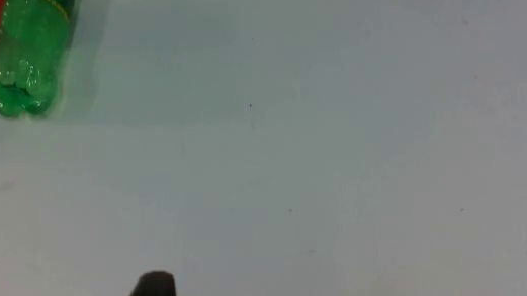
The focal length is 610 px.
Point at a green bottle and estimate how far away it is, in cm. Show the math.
Pixel: (22, 64)
Edges: (1, 14), (71, 31)
Size in the image = √((71 − 1)² + (31 − 14)²) = 72 px
True size ≈ 6.2 cm
Distance = focal length × true size ÷ size in the image = 610 × 6.2 ÷ 72 = 52.5 cm
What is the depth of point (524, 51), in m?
0.568
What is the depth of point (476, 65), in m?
0.558
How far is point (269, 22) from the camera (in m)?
0.607
